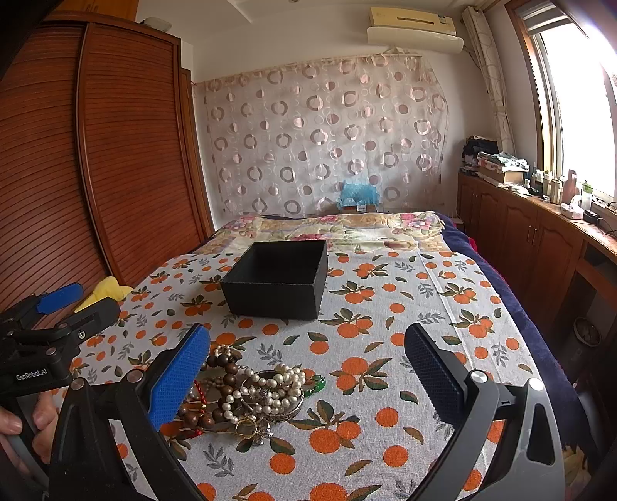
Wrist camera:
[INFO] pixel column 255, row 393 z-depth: 0.186 meters
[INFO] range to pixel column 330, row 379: 0.219 meters
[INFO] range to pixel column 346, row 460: 0.140 meters
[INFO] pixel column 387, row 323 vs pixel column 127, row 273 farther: pixel column 127, row 273
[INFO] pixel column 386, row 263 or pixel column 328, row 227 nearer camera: pixel column 386, row 263
